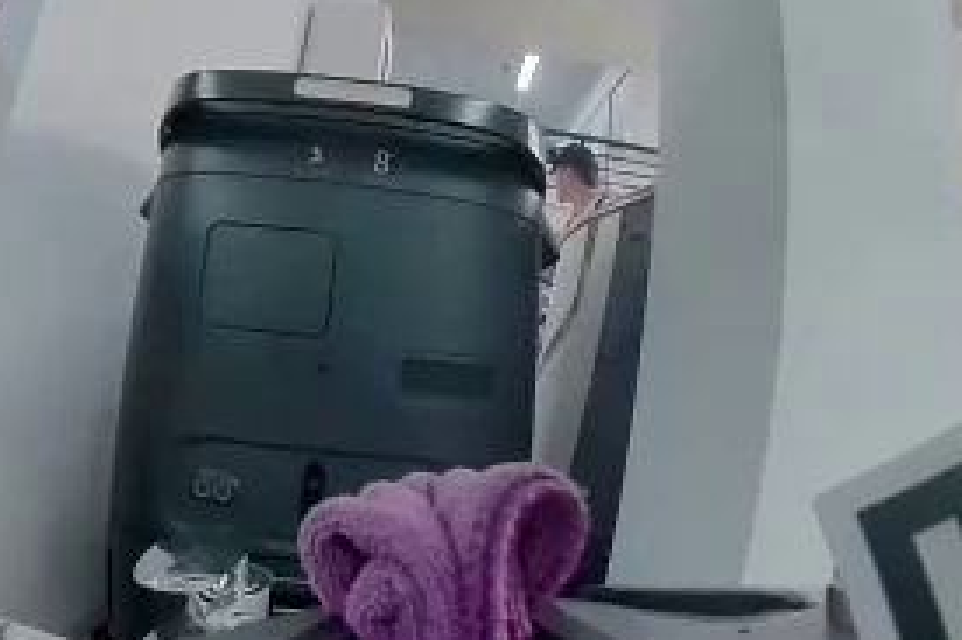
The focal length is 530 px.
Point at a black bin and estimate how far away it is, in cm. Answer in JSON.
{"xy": [341, 250], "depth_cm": 60.1}
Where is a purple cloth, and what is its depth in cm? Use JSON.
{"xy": [442, 568], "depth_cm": 9.3}
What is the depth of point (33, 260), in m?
0.593
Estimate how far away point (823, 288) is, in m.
0.313
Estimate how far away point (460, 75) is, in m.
5.549
